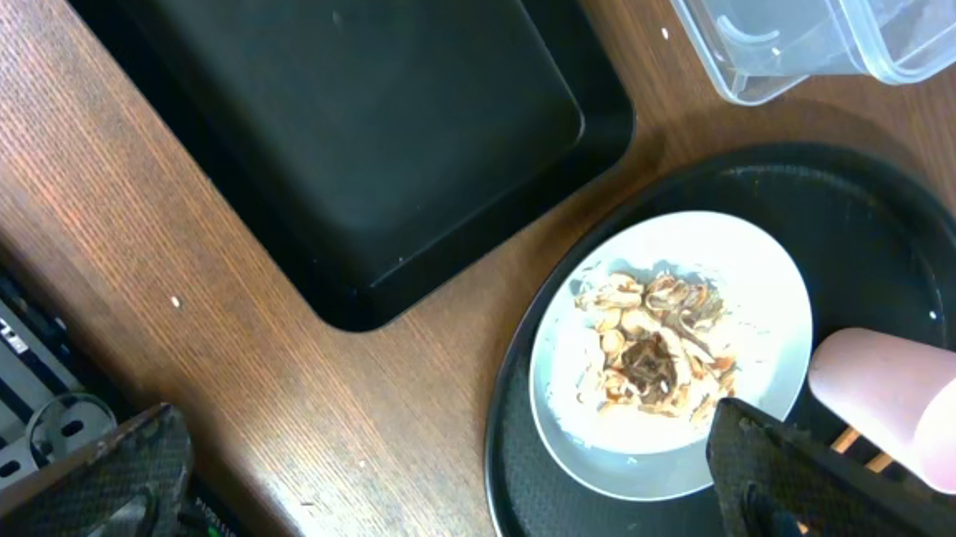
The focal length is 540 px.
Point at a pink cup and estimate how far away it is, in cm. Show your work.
Position in the image: (895, 385)
Edge pixels: (888, 453), (918, 343)
Size in pixels = √((918 − 888)² + (453 − 343)²) = 114 px
Real size ≈ 6.8 cm
Distance = focal length × real size ÷ size in pixels = 540 × 6.8 ÷ 114 = 32.2 cm
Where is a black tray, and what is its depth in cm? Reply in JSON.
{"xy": [376, 80], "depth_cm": 28.2}
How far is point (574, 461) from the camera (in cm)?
33.7
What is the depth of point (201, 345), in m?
0.294
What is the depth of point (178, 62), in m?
0.263
